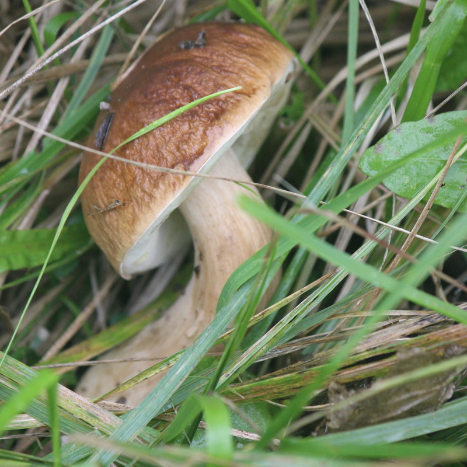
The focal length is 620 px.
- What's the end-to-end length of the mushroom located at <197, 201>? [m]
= 0.132
